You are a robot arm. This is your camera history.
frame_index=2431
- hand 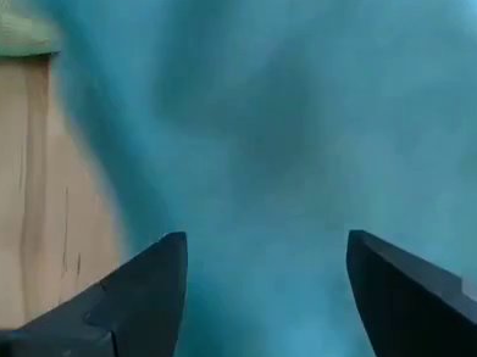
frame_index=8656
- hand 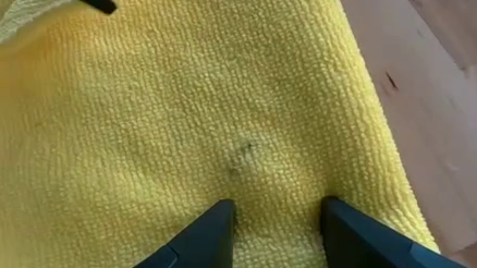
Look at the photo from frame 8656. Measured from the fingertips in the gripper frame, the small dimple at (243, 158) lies 1.2 centimeters to the left, 1.7 centimeters up and 0.5 centimeters forward.
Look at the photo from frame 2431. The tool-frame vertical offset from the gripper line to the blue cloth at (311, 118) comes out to 2.2 centimeters up.
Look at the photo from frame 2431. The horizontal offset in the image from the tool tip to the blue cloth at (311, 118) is 2.3 centimeters to the right.
